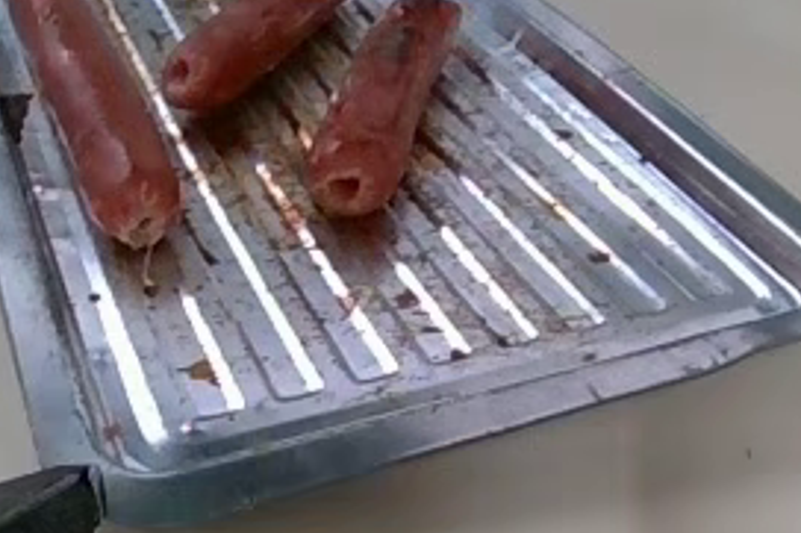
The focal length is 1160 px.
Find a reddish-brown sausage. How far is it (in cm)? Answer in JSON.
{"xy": [360, 148], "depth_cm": 21.8}
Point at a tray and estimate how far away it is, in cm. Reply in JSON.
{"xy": [575, 251], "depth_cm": 22.5}
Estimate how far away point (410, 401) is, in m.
0.184
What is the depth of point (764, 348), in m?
0.205
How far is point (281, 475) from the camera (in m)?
0.161
